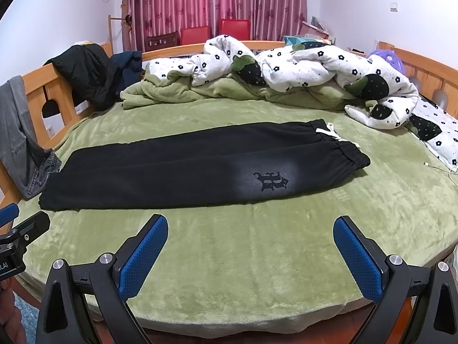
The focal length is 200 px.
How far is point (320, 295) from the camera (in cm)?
24.8
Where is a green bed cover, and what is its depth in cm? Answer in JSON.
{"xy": [265, 265], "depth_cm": 29.2}
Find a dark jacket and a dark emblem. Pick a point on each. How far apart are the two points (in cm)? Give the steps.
Dark jacket: at (97, 75), depth ≈ 76.0 cm
Dark emblem: at (272, 181), depth ≈ 42.5 cm
Difference in the image plane ≈ 100.1 cm
Depth difference = 76.0 − 42.5 = 33.5 cm
Straight-line distance = √(difference in the image plane² + depth difference²) = √(100.1² + 33.5²) = 105.6 cm
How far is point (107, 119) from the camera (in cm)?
79.6
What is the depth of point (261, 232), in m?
0.346
